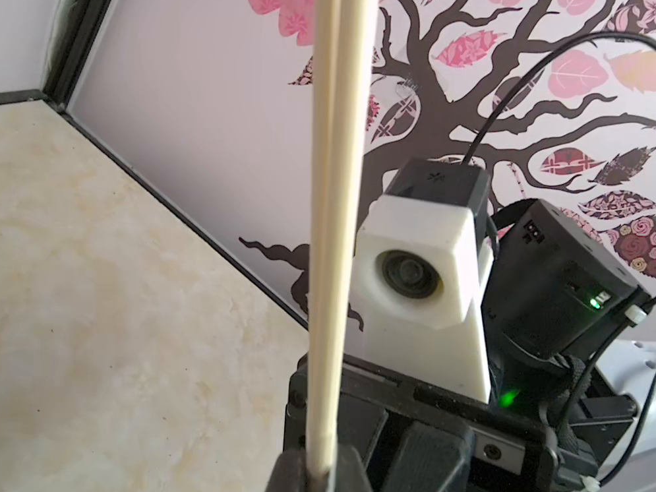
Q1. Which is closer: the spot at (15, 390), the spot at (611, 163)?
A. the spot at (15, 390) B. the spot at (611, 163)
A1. A. the spot at (15, 390)

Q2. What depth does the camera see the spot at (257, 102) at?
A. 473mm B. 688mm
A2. B. 688mm

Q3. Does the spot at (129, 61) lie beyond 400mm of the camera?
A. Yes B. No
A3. A. Yes

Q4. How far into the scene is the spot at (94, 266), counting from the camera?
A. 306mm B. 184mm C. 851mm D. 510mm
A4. D. 510mm

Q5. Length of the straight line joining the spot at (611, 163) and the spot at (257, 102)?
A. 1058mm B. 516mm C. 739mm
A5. B. 516mm

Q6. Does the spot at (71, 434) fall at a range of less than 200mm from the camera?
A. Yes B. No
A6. B. No

